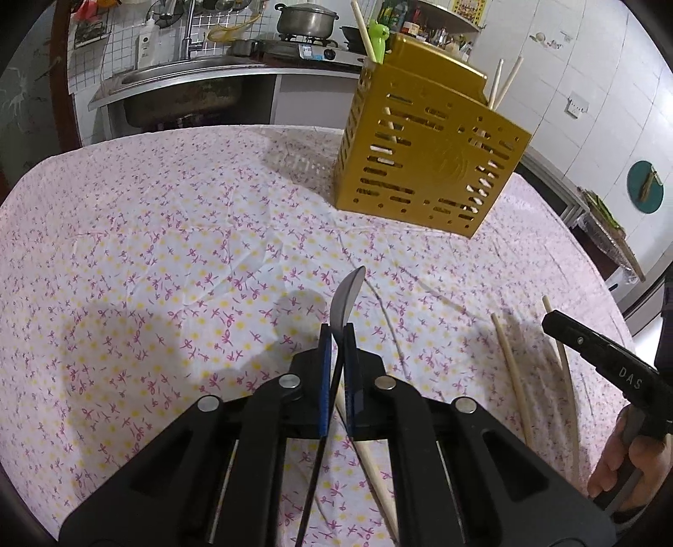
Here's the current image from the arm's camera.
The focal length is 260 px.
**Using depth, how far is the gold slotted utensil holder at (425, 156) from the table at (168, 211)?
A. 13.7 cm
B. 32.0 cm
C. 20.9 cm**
C

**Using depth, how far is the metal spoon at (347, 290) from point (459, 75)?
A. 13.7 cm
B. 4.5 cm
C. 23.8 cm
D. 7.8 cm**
C

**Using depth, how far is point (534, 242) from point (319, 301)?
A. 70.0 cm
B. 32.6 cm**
B

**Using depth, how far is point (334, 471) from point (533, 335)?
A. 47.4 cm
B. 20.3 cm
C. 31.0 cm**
B

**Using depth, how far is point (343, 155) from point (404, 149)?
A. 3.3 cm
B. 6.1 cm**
B

